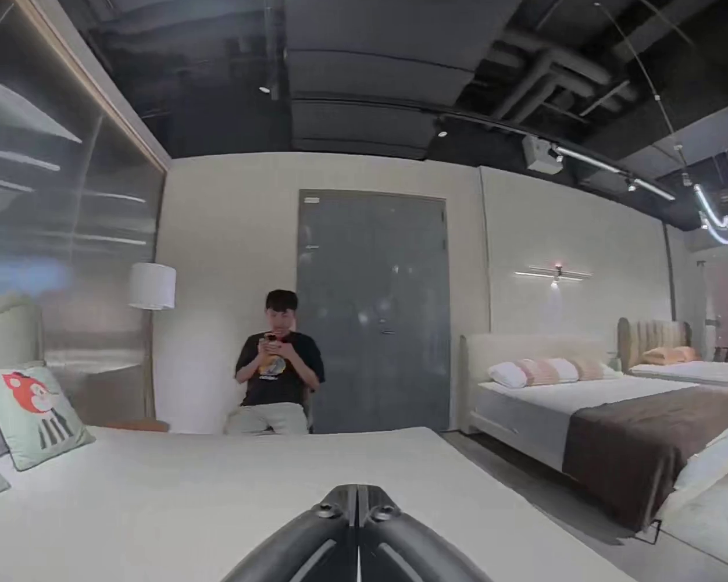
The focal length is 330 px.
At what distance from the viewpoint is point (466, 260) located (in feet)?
10.60

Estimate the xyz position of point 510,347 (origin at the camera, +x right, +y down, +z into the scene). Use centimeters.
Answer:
(140.1, 50.6, 293.5)

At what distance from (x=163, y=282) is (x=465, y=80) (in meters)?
2.63

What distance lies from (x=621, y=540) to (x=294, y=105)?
140.38 inches

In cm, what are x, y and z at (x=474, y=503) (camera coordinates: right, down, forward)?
(27.1, 50.1, 65.2)

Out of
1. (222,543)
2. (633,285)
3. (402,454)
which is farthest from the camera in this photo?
(633,285)

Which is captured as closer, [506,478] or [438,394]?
[506,478]

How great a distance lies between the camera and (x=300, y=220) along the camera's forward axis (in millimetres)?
3064

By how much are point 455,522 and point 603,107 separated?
4515 millimetres

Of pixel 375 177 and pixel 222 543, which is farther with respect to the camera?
pixel 375 177

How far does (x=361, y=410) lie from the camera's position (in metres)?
2.87

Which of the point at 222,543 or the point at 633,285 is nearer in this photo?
the point at 222,543

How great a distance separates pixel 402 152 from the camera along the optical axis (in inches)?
126.49

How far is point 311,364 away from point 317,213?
1.68 metres

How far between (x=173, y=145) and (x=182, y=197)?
2.325ft

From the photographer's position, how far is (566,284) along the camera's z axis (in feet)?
11.02

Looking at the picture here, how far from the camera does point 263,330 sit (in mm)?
2833

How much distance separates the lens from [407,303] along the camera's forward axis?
308.2 cm

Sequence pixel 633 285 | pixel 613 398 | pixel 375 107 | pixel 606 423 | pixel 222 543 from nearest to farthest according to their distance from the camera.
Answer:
1. pixel 222 543
2. pixel 606 423
3. pixel 613 398
4. pixel 375 107
5. pixel 633 285

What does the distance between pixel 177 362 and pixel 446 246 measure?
9.125ft

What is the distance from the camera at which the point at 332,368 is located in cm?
288.7

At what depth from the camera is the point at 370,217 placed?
124.36 inches

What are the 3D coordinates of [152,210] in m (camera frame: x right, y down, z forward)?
(-2.004, -0.845, 2.734)
